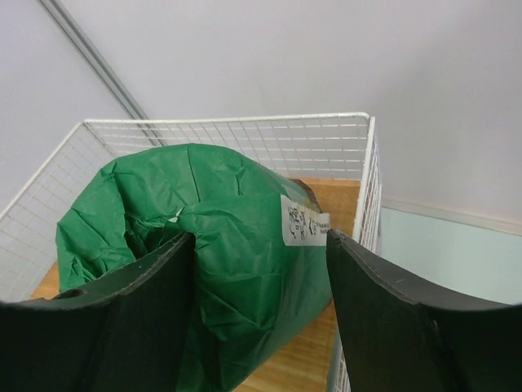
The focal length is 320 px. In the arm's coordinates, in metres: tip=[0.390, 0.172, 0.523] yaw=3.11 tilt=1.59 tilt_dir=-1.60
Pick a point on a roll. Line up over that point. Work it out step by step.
Roll: pixel (220, 245)
Where the gripper would land: (262, 234)
Error right in the image ≈ -0.010 m
Error up in the image ≈ -0.016 m
Image right, in the arm's axes = (cos(yaw), sin(yaw)) = (cos(3.11), sin(3.11)) = (-1.000, 0.032)
Image up, in the arm's axes = (-sin(yaw), cos(yaw)) = (-0.032, -1.000)
Move = error right × image right + error up × image up = -0.010 × (-1.000, 0.032) + (-0.016) × (-0.032, -1.000) = (0.011, 0.016) m
Target = tip + move = (0.390, 0.172) + (0.011, 0.016) = (0.401, 0.188) m
Distance to move = √(0.011² + 0.016²) = 0.019 m
Lined up already (within 0.02 m)? 0.019 < 0.02, so yes
